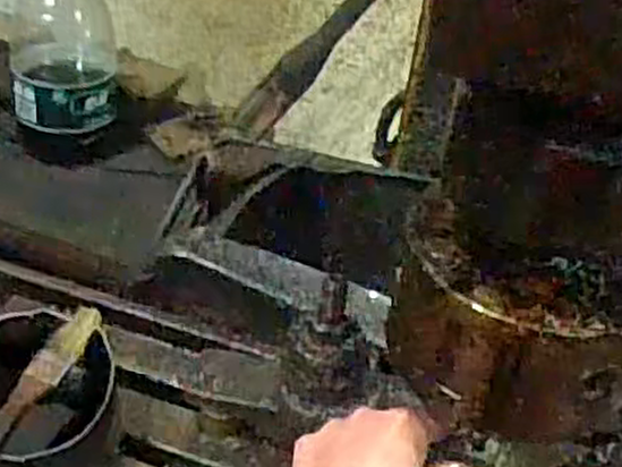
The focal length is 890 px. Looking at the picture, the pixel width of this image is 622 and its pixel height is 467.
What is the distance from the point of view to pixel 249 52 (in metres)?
1.80

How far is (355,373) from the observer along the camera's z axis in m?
0.51

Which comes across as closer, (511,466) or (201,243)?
(511,466)

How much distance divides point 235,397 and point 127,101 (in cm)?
118.9

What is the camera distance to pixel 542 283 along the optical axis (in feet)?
1.32

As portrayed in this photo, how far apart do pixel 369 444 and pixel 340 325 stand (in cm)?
7.4

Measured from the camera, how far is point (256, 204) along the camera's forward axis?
2.416ft

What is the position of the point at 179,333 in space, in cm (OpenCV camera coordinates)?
(-9.5, 7.2, 63.4)

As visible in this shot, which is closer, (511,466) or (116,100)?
(511,466)

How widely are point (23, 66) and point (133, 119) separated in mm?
240

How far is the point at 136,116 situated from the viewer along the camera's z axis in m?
1.66

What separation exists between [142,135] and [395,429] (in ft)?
4.27

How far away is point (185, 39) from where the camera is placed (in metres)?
1.87

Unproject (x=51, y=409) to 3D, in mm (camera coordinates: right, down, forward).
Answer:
(-150, 102, 508)

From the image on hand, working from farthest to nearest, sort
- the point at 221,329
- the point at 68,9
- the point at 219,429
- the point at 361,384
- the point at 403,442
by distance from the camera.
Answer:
the point at 68,9 > the point at 221,329 > the point at 219,429 > the point at 361,384 > the point at 403,442

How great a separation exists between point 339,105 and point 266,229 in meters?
1.13

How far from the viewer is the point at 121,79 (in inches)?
63.71

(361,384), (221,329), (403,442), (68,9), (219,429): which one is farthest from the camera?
(68,9)

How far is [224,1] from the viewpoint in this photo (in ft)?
5.83

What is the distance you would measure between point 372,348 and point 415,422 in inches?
2.34

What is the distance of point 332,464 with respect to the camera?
46.0cm

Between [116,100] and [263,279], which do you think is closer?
[263,279]

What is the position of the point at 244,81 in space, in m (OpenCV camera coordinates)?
(-0.141, -0.320, 1.856)
